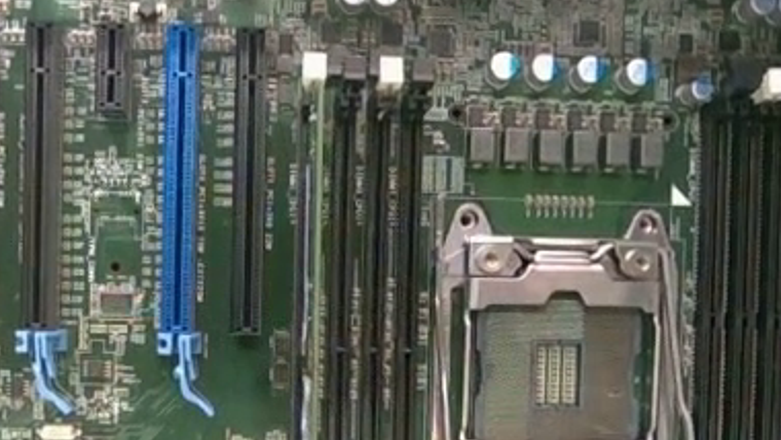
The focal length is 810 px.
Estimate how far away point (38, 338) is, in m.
0.23
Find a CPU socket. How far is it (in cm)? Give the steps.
Location: (562, 416)
Edge pixels: (434, 372), (681, 372)
Span in pixels = 681 − 434 = 247 px
Actual span ≈ 7.8 cm
Depth = focal length × actual span ÷ span in pixels = 810 × 7.8 ÷ 247 = 25.6 cm
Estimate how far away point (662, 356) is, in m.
0.25
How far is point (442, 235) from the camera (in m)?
0.24
